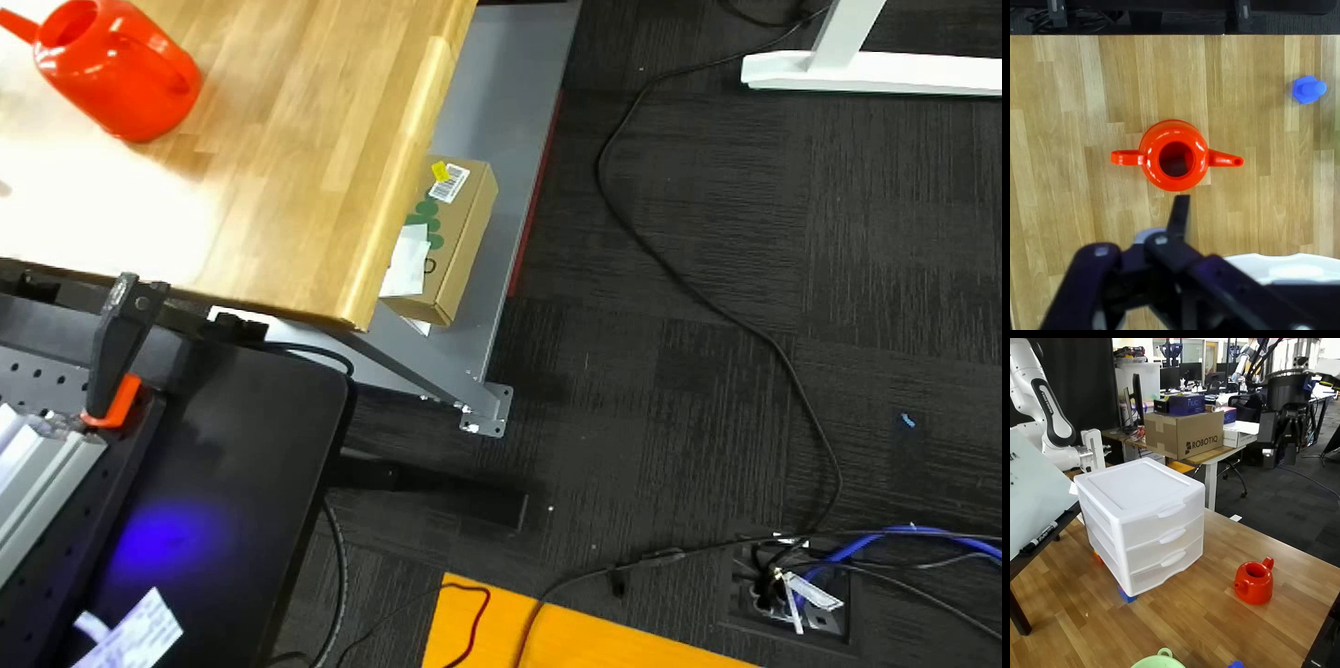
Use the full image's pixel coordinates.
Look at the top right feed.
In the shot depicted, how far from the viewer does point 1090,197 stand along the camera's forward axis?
57.9cm

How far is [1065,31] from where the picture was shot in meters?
0.560

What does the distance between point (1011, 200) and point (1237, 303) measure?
564 millimetres

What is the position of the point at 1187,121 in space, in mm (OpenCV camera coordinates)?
(21, -72, 563)

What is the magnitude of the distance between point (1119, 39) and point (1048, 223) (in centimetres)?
31.8

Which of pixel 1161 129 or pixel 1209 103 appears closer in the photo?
pixel 1161 129

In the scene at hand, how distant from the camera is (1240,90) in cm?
55.9

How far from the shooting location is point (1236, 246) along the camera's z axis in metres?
0.609

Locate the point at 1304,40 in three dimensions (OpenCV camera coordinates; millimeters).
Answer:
(221, -213, 549)

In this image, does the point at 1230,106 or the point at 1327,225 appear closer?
the point at 1230,106

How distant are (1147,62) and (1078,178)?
8.60 inches

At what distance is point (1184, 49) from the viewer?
544 millimetres

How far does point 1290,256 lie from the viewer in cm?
56.7

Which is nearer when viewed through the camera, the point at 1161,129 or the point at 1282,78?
the point at 1161,129

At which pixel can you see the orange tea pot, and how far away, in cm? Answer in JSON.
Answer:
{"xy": [1155, 172], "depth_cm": 49.2}

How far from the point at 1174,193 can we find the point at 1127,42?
0.836 ft

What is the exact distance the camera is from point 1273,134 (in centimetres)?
57.4

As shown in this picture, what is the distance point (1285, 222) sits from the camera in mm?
605
